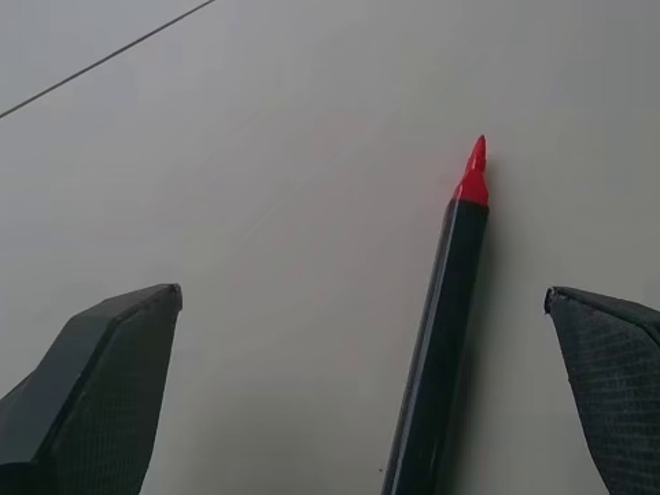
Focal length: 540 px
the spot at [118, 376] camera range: 7.1 cm.
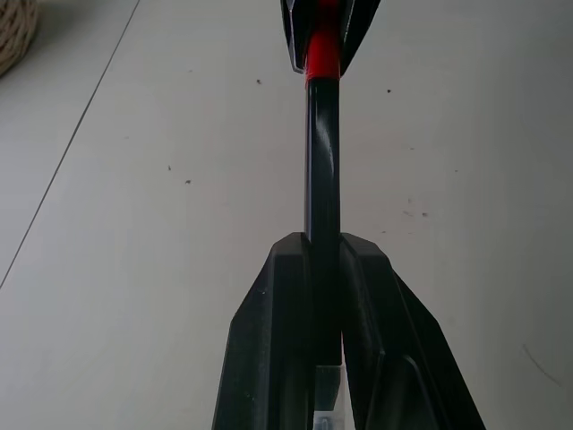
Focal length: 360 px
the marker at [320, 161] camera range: 9.3 cm.
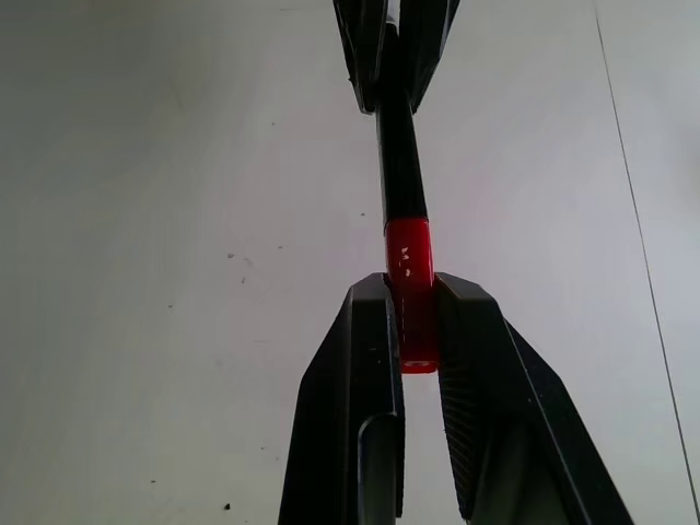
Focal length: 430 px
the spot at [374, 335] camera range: 6.9 cm.
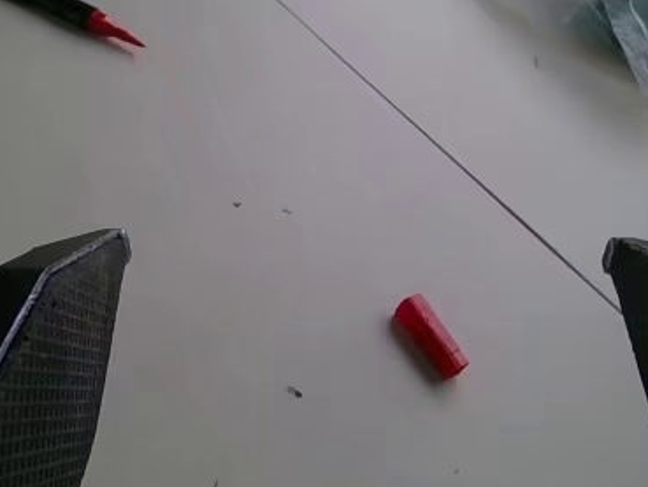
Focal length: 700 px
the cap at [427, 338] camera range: 25.6 cm.
